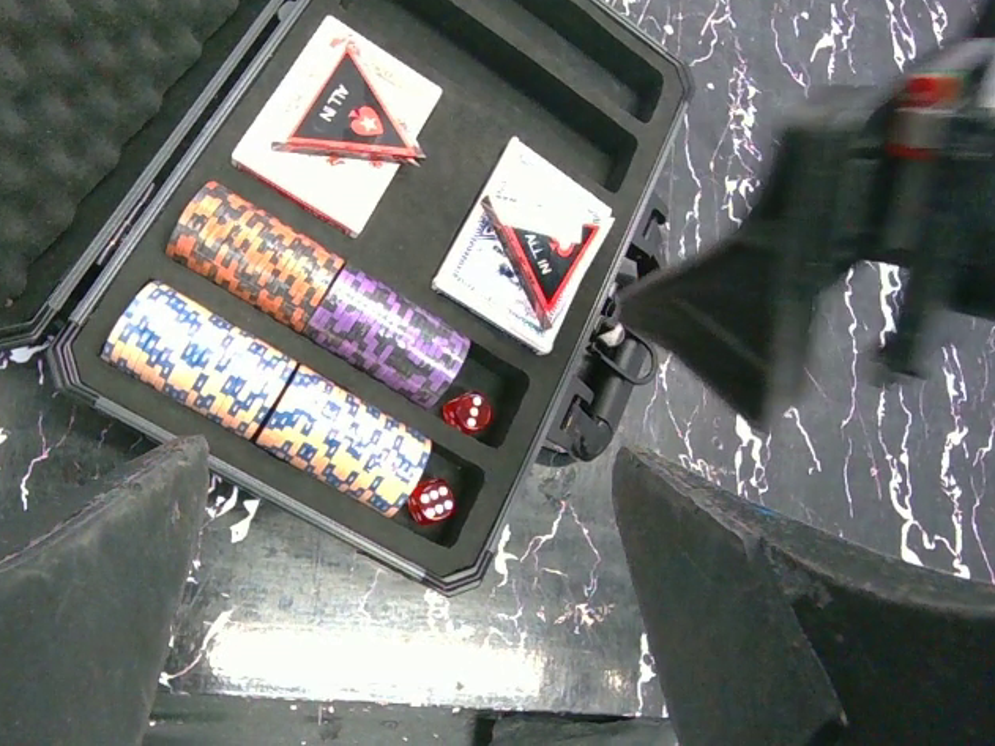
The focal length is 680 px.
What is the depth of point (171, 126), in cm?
29.7
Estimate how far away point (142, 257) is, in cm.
28.6
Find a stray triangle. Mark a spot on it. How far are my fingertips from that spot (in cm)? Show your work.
Where the fingertips would meet: at (407, 455), depth ≈ 14.9 cm
Stray triangle: at (349, 126), depth ≈ 31.1 cm
Ahead = object depth − fingertip depth = 31.1 − 14.9 = 16.2 cm
Right of the fingertips ≈ -2.9 cm
Down from the fingertips ≈ -13.1 cm
Distance = √(ahead² + right² + down²) = √(16.2² + (-2.9)² + (-13.1)²) = 21.0 cm
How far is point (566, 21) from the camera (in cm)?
39.2
